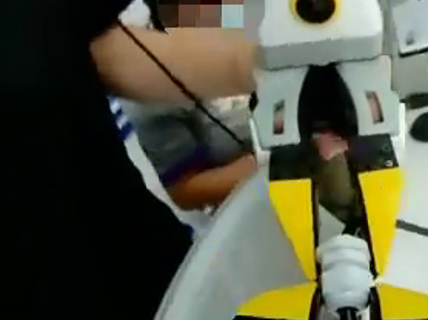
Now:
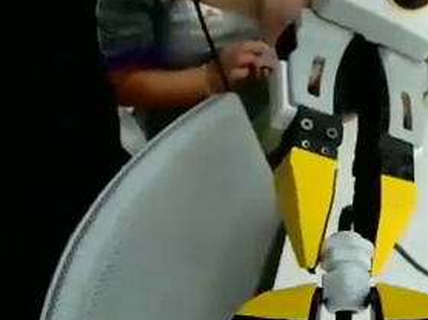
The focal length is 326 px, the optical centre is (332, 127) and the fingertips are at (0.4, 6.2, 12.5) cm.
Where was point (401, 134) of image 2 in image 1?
[373, 130]
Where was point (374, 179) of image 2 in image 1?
[357, 180]
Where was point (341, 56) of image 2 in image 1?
[299, 90]
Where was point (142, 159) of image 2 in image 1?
[203, 240]
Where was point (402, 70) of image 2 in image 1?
[360, 73]
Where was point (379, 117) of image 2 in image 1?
[349, 125]
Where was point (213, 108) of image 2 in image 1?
[252, 181]
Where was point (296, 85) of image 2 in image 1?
[263, 133]
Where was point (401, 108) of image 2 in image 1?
[368, 107]
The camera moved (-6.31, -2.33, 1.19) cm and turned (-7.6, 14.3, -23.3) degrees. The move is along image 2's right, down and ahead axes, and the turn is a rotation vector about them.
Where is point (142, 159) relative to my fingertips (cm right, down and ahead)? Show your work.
Same point in image 1: (203, 240)
Lens distortion: noticeable, but triangulation still works here
Without the rotation = (203, 240) rotated by (7.6, -14.3, 23.3) degrees = (71, 124)
Parallax in x = 71 − 142 = -71 px
Pixels from centre = 71 − 332 = -261 px
Depth = (focal length × move right − pixels from centre × move ahead) ÷ parallax = (326 × (-6.31) − (-261) × 1.19) ÷ (-71) = (-2057.06 − (-310.59)) ÷ (-71) = -1746.47 ÷ (-71) = 24.6 cm
Right of the camera ≈ -16.4 cm
Down from the camera ≈ 2.7 cm
Offset = (right, down, depth) − fingertips = (-16.4, 2.7, 24.6) − (0.4, 6.2, 12.5) = (-16.8, -3.5, 12.1) cm
If I closed now, would that point be between the fingertips? no
